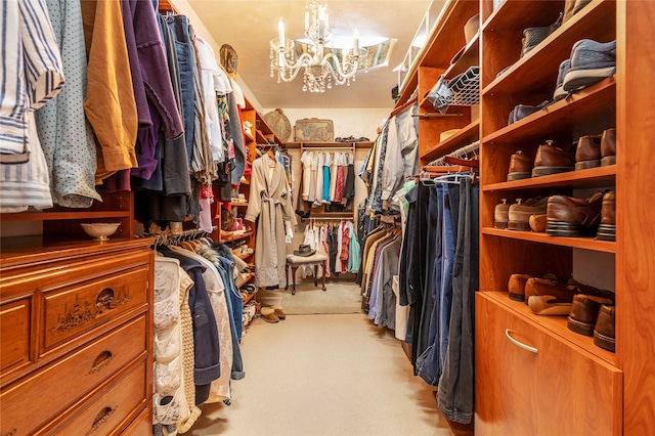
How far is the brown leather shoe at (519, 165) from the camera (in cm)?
106.0
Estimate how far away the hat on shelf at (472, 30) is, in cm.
137.2
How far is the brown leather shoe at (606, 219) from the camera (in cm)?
68.9
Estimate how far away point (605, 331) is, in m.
0.697
